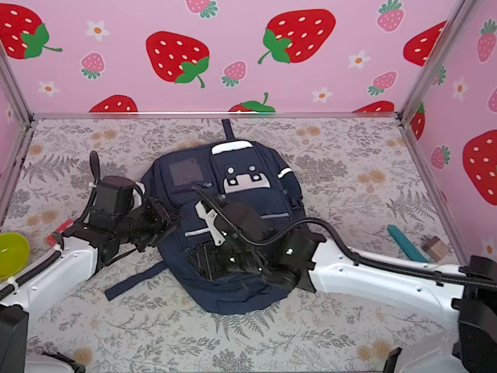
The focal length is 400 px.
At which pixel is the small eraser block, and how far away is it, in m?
(438, 249), 0.934 m
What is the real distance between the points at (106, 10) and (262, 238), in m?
0.720
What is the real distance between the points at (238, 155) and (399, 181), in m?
0.451
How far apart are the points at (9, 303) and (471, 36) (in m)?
1.140
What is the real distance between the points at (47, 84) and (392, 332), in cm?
109.5
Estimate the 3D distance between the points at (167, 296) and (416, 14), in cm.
93.7
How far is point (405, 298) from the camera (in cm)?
48.5
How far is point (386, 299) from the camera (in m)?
0.509
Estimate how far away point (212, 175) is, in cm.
101.7
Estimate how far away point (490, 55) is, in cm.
93.0
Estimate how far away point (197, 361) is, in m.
0.804
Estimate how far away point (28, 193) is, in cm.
106.4
